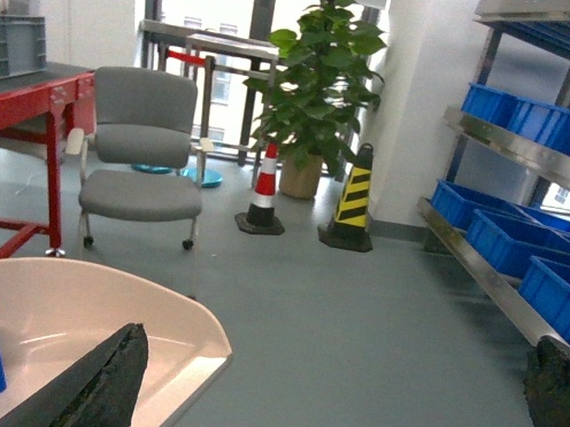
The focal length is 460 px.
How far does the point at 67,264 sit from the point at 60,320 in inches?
1.59

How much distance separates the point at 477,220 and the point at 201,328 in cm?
220.1

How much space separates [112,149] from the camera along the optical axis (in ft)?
6.65

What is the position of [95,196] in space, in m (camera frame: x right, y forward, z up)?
(-0.738, 1.804, 0.064)

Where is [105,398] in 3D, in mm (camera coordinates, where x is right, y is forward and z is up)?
(-32, 80, -33)

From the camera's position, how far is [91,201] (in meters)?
1.78

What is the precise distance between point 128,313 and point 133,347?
256 millimetres

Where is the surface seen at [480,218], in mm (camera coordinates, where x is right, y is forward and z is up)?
(969, 2250, -27)

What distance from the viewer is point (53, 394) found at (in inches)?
2.93

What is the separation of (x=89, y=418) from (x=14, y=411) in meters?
0.01

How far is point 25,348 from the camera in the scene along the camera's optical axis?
0.30 m

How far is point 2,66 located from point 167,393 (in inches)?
75.86

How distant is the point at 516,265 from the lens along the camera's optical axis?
6.539 feet

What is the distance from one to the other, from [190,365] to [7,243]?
2.00 m

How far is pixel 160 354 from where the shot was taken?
0.31 m

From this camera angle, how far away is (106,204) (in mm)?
1778

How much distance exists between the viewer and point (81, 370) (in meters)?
0.08

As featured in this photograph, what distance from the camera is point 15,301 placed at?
31.4 cm
